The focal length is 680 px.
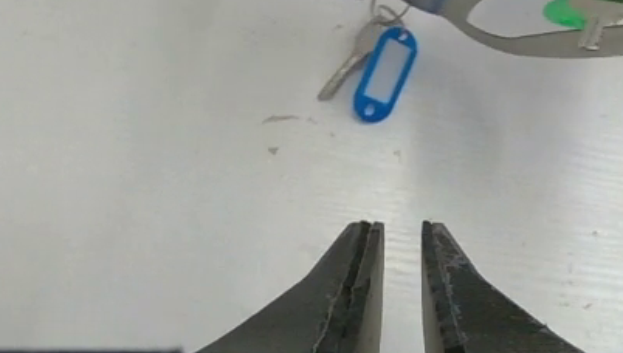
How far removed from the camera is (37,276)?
1.095 ft

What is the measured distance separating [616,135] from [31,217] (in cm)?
28.8

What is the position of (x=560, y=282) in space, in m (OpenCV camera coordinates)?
(0.119, 0.051, 0.311)

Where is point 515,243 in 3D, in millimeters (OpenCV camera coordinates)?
(99, 33, 317)

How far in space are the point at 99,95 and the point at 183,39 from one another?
0.049 metres

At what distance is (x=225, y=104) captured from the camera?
34.3 cm

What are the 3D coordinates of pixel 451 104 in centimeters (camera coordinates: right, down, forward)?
(7.1, -3.6, 33.3)

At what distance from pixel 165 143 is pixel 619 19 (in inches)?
8.66

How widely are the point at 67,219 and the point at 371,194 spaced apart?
0.144 meters

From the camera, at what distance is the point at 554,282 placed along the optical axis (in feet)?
1.022

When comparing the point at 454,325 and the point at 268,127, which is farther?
the point at 268,127

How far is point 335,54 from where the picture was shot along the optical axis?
13.53 inches

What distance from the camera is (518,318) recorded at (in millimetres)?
89

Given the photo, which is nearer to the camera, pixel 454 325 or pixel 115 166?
pixel 454 325

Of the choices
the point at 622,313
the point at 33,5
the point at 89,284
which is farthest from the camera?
the point at 33,5

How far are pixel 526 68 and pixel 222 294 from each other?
18.7 cm

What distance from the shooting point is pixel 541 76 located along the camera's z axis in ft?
1.090

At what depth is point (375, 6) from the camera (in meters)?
0.347

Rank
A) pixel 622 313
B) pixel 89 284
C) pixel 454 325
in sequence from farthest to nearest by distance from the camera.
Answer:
pixel 89 284 → pixel 622 313 → pixel 454 325

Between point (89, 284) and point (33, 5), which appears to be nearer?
point (89, 284)

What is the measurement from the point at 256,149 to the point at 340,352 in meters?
0.262

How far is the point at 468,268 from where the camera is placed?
0.108 meters

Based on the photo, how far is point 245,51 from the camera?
34.8cm
